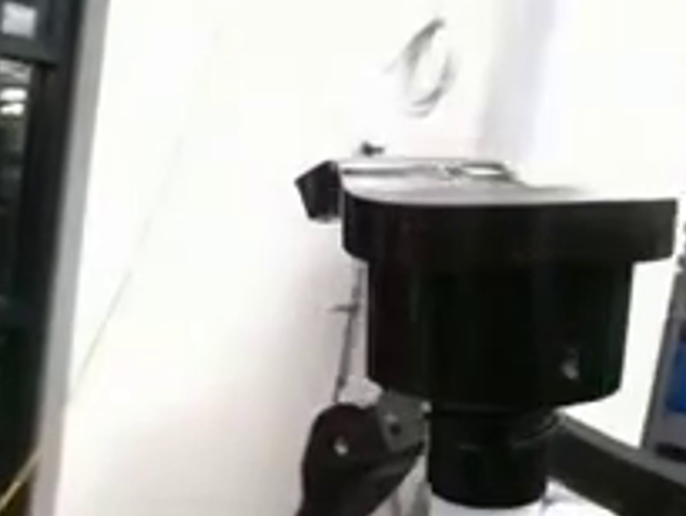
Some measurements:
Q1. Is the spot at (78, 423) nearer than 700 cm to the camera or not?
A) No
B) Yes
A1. B) Yes

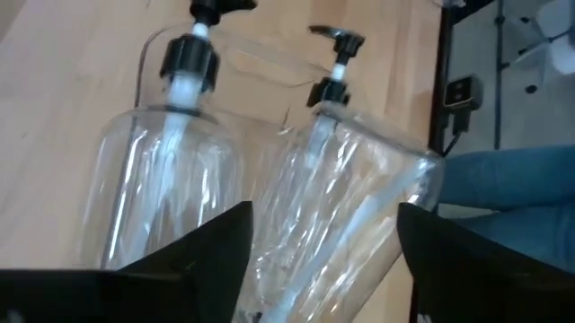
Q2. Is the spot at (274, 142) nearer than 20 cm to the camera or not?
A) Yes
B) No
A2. B) No

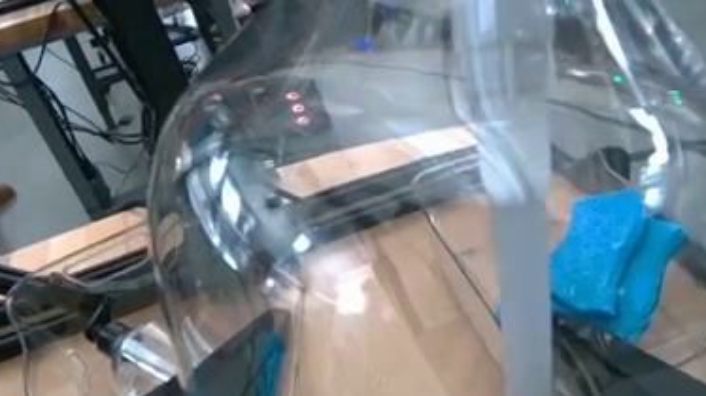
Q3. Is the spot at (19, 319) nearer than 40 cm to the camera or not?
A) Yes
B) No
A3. B) No

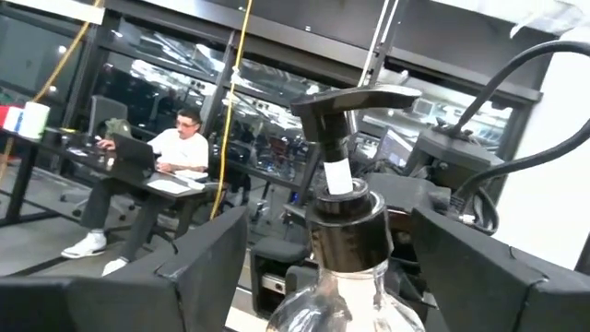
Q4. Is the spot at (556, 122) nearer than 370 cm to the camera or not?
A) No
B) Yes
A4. B) Yes

